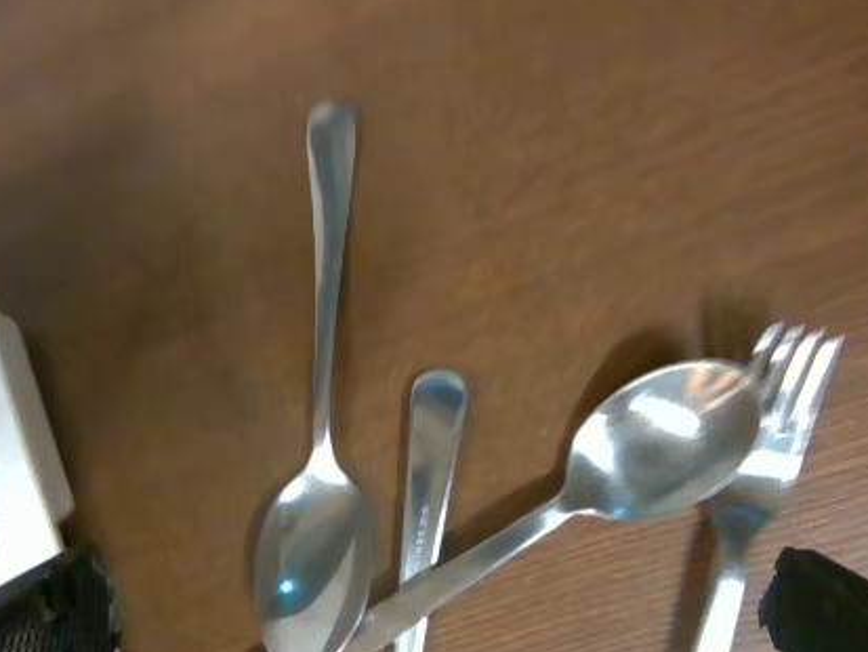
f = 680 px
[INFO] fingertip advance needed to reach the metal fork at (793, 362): 11.7 centimetres
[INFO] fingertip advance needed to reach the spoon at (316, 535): 10.8 centimetres
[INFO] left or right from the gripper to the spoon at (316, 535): Left
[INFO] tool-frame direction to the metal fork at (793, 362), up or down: Down
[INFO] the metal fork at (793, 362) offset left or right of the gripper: 10.9 centimetres to the right
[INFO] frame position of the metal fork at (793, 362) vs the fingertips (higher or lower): Higher
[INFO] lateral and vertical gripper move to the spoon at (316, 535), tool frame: 4.2 centimetres to the left / 8.6 centimetres down
